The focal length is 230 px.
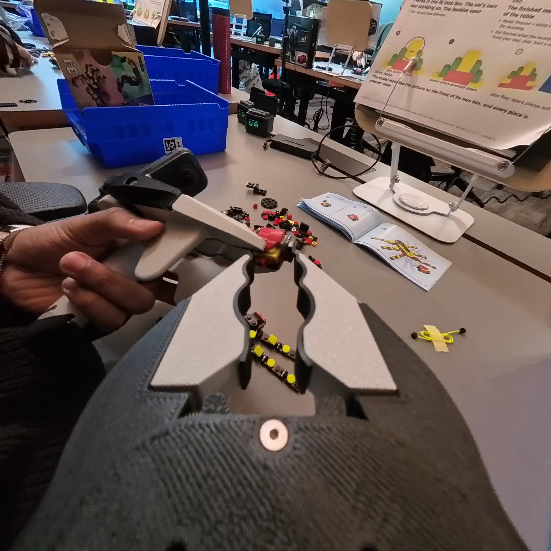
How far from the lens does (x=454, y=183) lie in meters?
2.11

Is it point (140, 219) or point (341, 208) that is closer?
point (140, 219)

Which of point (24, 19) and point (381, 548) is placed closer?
point (381, 548)

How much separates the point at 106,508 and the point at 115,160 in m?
0.56

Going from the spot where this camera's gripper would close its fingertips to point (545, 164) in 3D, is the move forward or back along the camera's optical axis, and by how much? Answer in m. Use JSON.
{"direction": "forward", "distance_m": 0.146}

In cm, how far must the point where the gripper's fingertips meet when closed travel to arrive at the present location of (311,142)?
69.0

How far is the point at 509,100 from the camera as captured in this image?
30.6 cm

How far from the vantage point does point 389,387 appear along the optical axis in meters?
0.06

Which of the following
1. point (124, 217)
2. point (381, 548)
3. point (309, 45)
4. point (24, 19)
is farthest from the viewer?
point (309, 45)

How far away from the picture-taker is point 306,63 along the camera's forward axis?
69.65 inches

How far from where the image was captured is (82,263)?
140mm

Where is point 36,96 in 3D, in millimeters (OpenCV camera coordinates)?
(-612, -458, 592)

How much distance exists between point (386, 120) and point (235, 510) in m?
0.50

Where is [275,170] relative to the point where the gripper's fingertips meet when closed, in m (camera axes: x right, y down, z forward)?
(-0.001, -0.233, 0.392)

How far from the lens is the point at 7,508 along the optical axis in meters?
0.11

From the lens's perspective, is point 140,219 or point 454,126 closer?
point 140,219

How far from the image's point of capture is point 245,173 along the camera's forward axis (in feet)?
1.69

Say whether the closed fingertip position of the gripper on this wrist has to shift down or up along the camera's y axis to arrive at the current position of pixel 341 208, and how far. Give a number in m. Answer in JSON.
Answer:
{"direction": "up", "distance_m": 0.111}

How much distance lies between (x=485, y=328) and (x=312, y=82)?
2242 mm

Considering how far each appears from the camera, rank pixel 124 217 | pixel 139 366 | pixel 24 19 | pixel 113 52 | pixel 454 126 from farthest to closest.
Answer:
pixel 24 19
pixel 113 52
pixel 454 126
pixel 124 217
pixel 139 366

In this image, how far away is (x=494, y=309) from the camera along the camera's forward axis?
325 millimetres

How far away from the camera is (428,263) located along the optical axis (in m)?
0.38

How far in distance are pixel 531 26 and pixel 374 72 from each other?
0.622 ft

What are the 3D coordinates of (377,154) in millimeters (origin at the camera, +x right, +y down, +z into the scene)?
(1109, -1315, 2507)

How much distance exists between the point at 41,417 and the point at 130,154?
1.572 ft

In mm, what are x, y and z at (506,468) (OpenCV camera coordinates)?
(199, 166, 199)

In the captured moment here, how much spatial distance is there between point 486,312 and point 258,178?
1.515 feet
